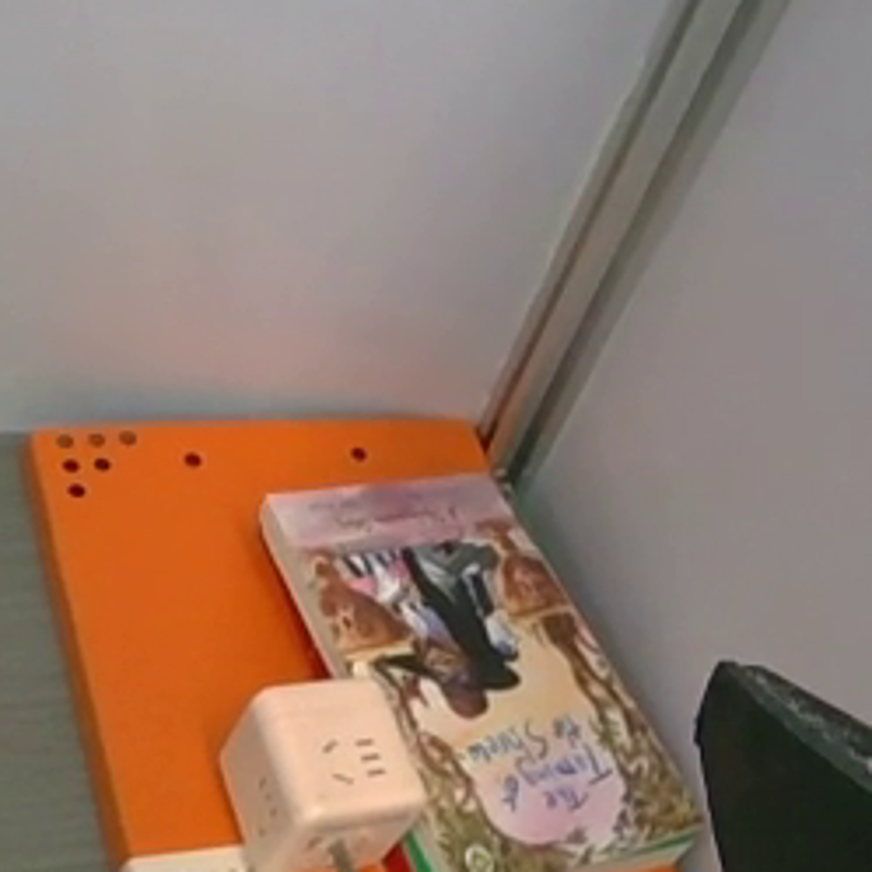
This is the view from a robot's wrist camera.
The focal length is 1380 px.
Operator: Give your best guess for how wide the white cube-shaped plug adapter seen at (x=323, y=779) is. Tell me briefly.
Robot: Probably around 68 millimeters.
Operator: Range to the orange folder seen at (x=173, y=604)? Tell me briefly.
Robot: That's 595 millimeters.
Operator: Which is the closer of the two, the illustrated paper booklet seen at (x=425, y=586) or the white cube-shaped plug adapter seen at (x=323, y=779)? Tell me briefly.
Robot: The white cube-shaped plug adapter.
